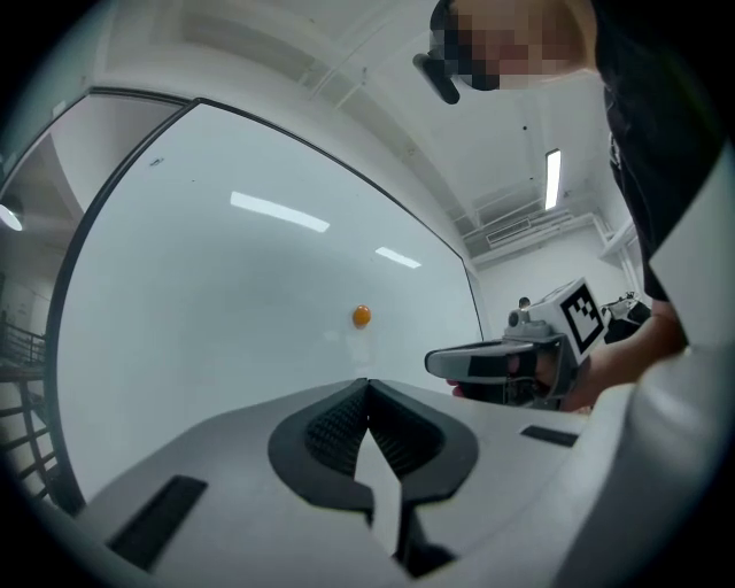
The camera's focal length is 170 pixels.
Does the point at (513, 232) appear closer to the camera than the point at (338, 188) in this picture? -> nope
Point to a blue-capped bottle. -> not in this picture
What is the direct line distance between the point at (478, 223) and the point at (314, 272)? (Unit: inches) Leave out the unit. -> 165
Find the depth of the magnet. (Unit: inches) Leave out the unit. -> 10
